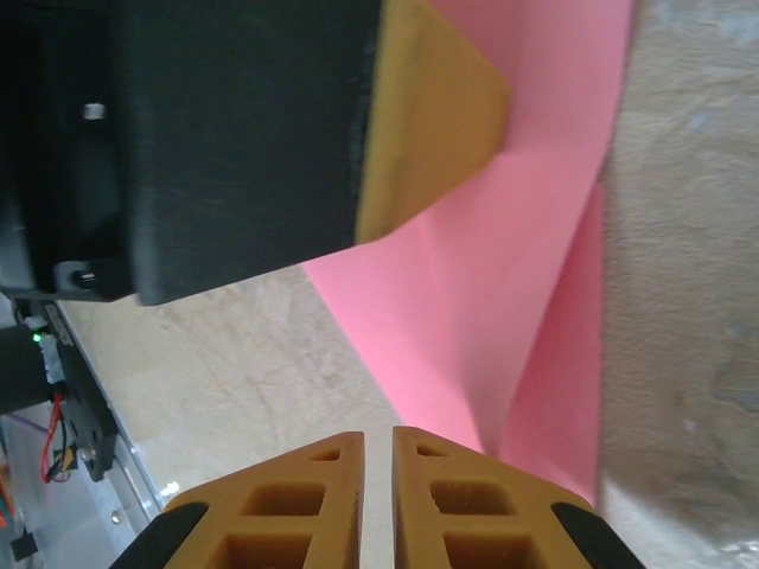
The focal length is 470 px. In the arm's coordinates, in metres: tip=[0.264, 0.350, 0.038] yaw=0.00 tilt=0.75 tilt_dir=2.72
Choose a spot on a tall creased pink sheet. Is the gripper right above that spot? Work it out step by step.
Tall creased pink sheet: at (470, 311)
Where the gripper would land: (453, 404)
Offset right in the picture ~ 0.003 m
Offset up in the picture ~ 0.024 m
Picture right, in the arm's axes = (cos(yaw), sin(yaw)) = (cos(0.00), sin(0.00)) = (1.000, 0.000)
Picture up, in the arm's axes = (-sin(yaw), cos(yaw)) = (0.000, 1.000)
Move = offset right * picture right + offset up * picture up = 0.003 * (1.000, 0.000) + 0.024 * (0.000, 1.000) = (0.003, 0.024) m
Goal = tip + move = (0.264, 0.350) + (0.003, 0.024) = (0.267, 0.374) m
Distance to move = sqrt(0.003**2 + 0.024**2) = 0.024 m
Lined up (within 0.02 m)? 0.024 >= 0.02, so no
